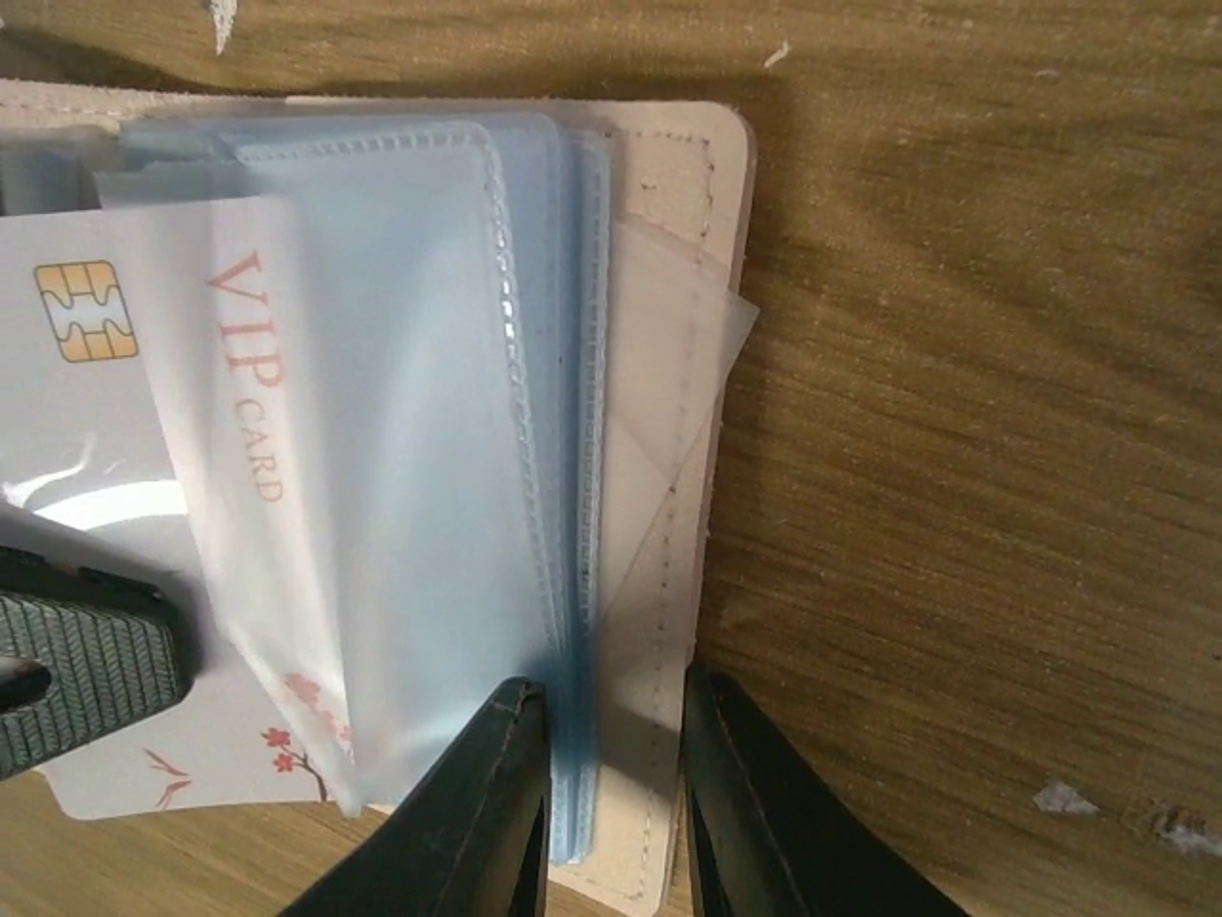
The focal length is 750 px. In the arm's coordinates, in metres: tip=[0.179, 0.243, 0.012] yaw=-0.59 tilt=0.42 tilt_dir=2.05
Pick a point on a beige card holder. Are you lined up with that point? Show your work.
Beige card holder: at (680, 153)
Where the gripper would land: (620, 715)
Error right in the picture ≈ 0.008 m
Error up in the picture ≈ 0.067 m
Picture right, in the arm's axes = (cos(yaw), sin(yaw)) = (cos(-0.59), sin(-0.59)) = (0.831, -0.556)
Picture up, in the arm's axes = (-sin(yaw), cos(yaw)) = (0.556, 0.831)
Move = error right × picture right + error up × picture up = 0.008 × (0.831, -0.556) + 0.067 × (0.556, 0.831) = (0.044, 0.051) m
Target = tip + move = (0.179, 0.243) + (0.044, 0.051) = (0.223, 0.294) m
Length of the move = √(0.044² + 0.051²) = 0.067 m
Lined up (within 0.02 m)? 0.067 ≥ 0.02, so no
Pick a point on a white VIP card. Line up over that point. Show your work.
White VIP card: at (86, 467)
Where the gripper would land: (620, 715)
Error right in the picture ≈ -0.064 m
Error up in the picture ≈ 0.033 m
Picture right, in the arm's axes = (cos(yaw), sin(yaw)) = (cos(-0.59), sin(-0.59)) = (0.831, -0.556)
Picture up, in the arm's axes = (-sin(yaw), cos(yaw)) = (0.556, 0.831)
Move = error right × picture right + error up × picture up = -0.064 × (0.831, -0.556) + 0.033 × (0.556, 0.831) = (-0.035, 0.063) m
Target = tip + move = (0.179, 0.243) + (-0.035, 0.063) = (0.144, 0.306) m
Length of the move = √((-0.035)² + 0.063²) = 0.072 m
Already lined up (within 0.02 m)? 0.072 ≥ 0.02, so no
